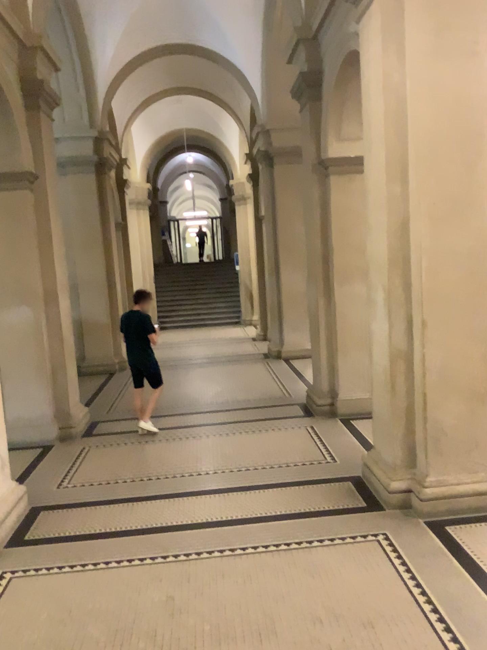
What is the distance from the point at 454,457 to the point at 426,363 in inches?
29.5

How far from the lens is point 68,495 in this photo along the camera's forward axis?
4.83 m

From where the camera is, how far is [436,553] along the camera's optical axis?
3.59 m

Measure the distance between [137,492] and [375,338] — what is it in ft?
8.24

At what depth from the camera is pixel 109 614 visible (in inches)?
125

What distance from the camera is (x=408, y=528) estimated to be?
3957 mm

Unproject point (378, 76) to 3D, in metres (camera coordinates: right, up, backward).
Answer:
(1.01, 1.88, -4.09)

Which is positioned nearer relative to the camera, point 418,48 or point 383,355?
point 418,48

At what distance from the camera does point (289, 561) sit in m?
3.62

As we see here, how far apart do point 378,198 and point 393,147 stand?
1.34 feet

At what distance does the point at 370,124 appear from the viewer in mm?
4227

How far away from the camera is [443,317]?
4.06 metres

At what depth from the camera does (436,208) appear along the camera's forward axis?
13.1ft

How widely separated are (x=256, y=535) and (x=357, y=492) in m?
1.04

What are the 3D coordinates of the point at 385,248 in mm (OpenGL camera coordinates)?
(1114, 586, -4246)

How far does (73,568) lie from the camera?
3.70 m

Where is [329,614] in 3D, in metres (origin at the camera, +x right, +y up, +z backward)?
(0.48, -1.65, -3.05)

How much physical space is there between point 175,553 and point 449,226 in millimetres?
3092

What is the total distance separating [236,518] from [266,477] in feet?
2.37
